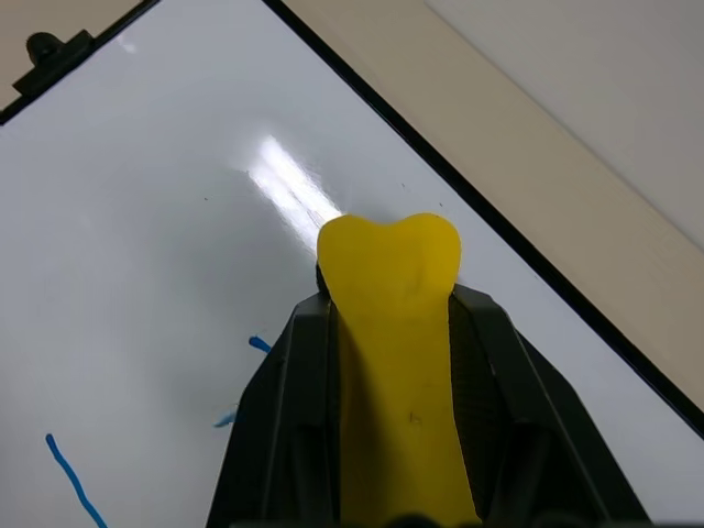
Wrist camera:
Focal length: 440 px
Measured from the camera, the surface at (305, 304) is 9.2 centimeters away.
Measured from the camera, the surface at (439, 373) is 8.9 centimeters away.
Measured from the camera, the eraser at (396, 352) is 9.0 centimeters away.
